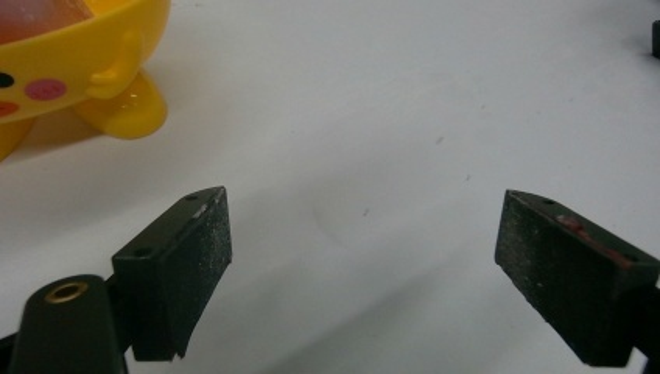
dist the surface at (514, 320) to the bowl @ (78, 63)	16.8 centimetres.
camera-to-bowl @ (78, 63) distance	10.1 centimetres.
extra depth of the surface at (307, 91) over the surface at (246, 312)	5.3 centimetres.
more distant: the surface at (349, 122) or the surface at (514, 320)	The surface at (349, 122).
the surface at (287, 181) observed depth	14.1 centimetres.
the surface at (64, 197) depth from viewpoint	12.8 centimetres.
the surface at (81, 17) distance from viewpoint	10.4 centimetres.
